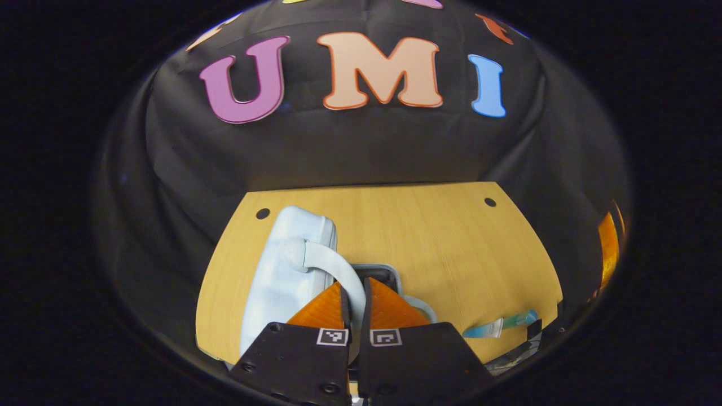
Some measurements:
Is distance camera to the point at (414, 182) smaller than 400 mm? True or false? false
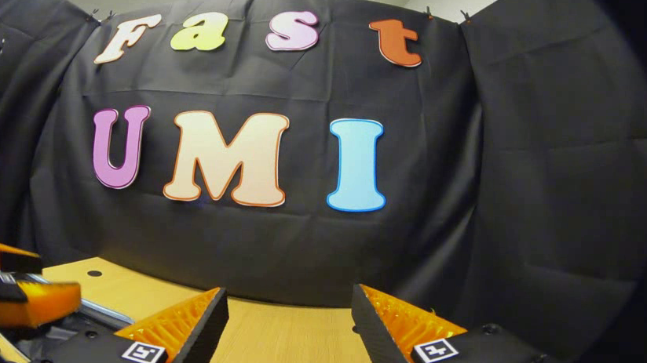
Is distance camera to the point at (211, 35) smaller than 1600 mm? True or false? true
